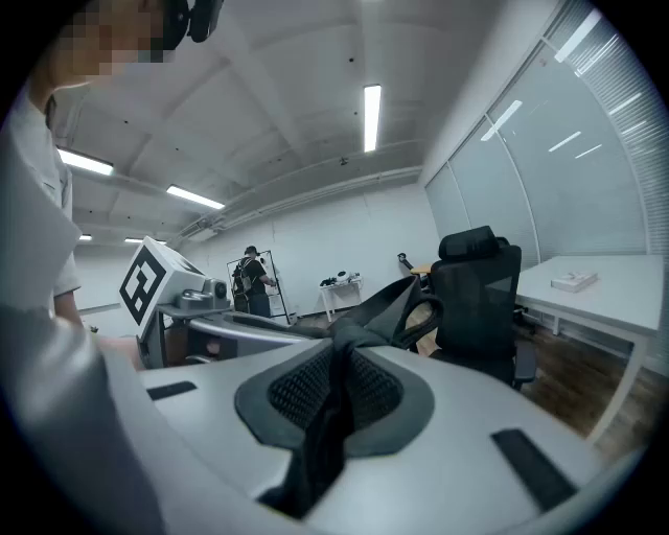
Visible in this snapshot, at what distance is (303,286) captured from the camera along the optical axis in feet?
11.918

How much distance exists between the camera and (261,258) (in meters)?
2.899

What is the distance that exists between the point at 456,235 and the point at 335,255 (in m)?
2.798

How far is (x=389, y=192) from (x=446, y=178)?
4.377ft

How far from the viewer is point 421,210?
315.6 cm

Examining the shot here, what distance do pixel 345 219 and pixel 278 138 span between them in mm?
2149

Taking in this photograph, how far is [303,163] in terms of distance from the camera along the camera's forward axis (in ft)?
10.569

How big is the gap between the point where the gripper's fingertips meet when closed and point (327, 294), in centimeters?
344.6

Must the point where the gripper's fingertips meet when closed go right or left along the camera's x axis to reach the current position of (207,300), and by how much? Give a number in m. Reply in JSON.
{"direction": "left", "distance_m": 0.118}

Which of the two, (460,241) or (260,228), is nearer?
(460,241)

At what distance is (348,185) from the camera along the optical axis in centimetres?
303.5

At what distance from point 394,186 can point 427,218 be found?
3.361ft

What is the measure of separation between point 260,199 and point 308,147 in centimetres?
168.5

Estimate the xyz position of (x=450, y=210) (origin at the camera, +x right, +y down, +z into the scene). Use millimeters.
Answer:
(1940, -945, 2340)

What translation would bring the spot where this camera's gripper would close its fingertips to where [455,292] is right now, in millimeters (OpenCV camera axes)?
(681, 107, 679)

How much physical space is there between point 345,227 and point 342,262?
796mm

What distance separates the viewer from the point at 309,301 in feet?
11.880

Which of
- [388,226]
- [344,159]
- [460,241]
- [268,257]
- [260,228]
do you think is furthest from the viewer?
[260,228]

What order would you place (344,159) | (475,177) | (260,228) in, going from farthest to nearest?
(260,228) → (344,159) → (475,177)

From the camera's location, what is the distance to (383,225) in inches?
130.56

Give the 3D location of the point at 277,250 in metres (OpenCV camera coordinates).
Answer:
(-1.509, -0.352, 3.715)

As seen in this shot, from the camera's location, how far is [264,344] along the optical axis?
9.5cm

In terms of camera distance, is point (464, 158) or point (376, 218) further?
point (376, 218)

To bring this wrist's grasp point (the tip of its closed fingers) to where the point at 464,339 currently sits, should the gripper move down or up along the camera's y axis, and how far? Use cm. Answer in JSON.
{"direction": "down", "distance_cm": 36.7}

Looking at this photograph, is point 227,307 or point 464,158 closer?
point 227,307

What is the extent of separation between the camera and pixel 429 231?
3.150 meters

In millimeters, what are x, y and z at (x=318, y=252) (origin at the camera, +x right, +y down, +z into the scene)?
(-469, -279, 3555)
